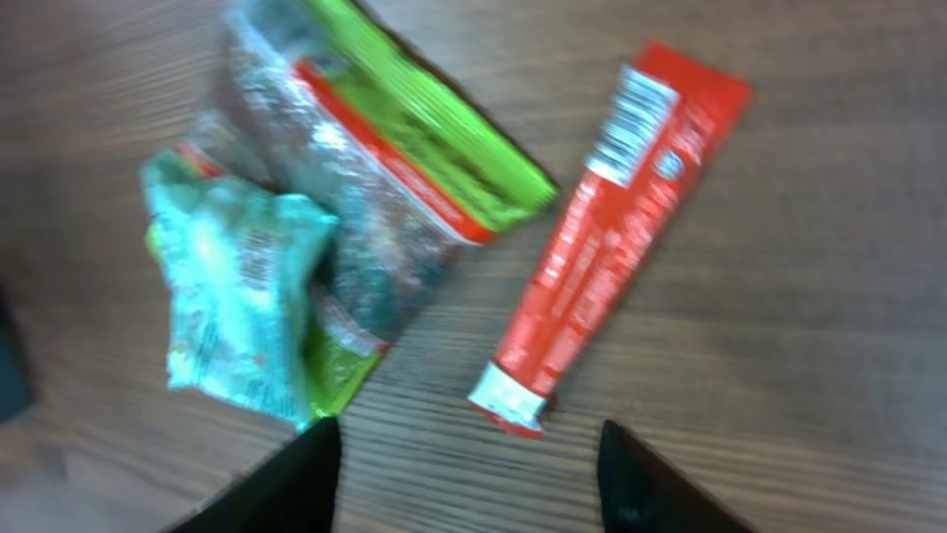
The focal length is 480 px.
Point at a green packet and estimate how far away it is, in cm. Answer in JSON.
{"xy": [333, 119], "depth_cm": 16.9}
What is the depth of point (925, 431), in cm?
15.3
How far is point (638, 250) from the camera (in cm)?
16.2
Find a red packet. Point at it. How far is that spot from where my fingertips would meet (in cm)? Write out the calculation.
Where the fingertips would meet: at (467, 441), depth ≈ 9.5 cm
Red packet: at (682, 101), depth ≈ 14.7 cm
Forward = object depth − fingertip depth = 14.7 − 9.5 = 5.2 cm
Right of the fingertips ≈ 6.6 cm
Down from the fingertips ≈ -8.5 cm
Straight-line distance = √(forward² + right² + down²) = √(5.2² + 6.6² + (-8.5)²) = 12.0 cm
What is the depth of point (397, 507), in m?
0.263
